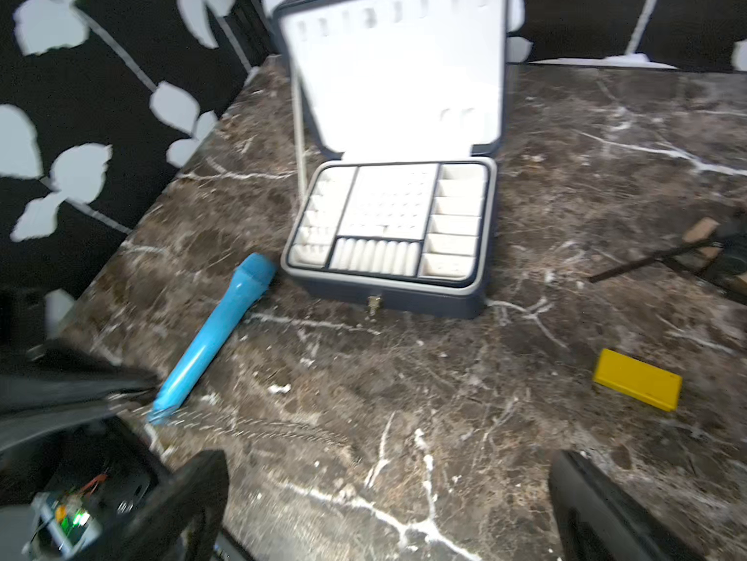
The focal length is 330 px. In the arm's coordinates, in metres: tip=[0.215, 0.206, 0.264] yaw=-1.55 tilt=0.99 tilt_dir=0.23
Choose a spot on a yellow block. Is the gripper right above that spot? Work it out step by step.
Yellow block: pixel (637, 378)
Spot straight below the gripper: (467, 467)
Offset right in the image ≈ 0.157 m
Offset up in the image ≈ 0.066 m
Image right, in the arm's axes = (cos(yaw), sin(yaw)) = (cos(-1.55), sin(-1.55)) = (0.021, -1.000)
Image up, in the arm's axes = (-sin(yaw), cos(yaw)) = (1.000, 0.021)
Move = offset right * image right + offset up * image up = 0.157 * (0.021, -1.000) + 0.066 * (1.000, 0.021) = (0.069, -0.156) m
Target = tip + move = (0.215, 0.206) + (0.069, -0.156) = (0.284, 0.050) m
Distance to move = sqrt(0.069^2 + (-0.156)^2) = 0.171 m
Lined up (within 0.02 m)? 0.171 >= 0.02, so no
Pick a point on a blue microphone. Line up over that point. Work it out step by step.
Blue microphone: pixel (217, 333)
Spot straight below the gripper: (467, 467)
Offset right in the image ≈ -0.304 m
Offset up in the image ≈ 0.141 m
Image right, in the arm's axes = (cos(yaw), sin(yaw)) = (cos(-1.55), sin(-1.55)) = (0.021, -1.000)
Image up, in the arm's axes = (-sin(yaw), cos(yaw)) = (1.000, 0.021)
Move = offset right * image right + offset up * image up = -0.304 * (0.021, -1.000) + 0.141 * (1.000, 0.021) = (0.135, 0.307) m
Target = tip + move = (0.215, 0.206) + (0.135, 0.307) = (0.350, 0.513) m
Distance to move = sqrt(0.135^2 + 0.307^2) = 0.335 m
Already lined up (within 0.02 m)? 0.335 >= 0.02, so no
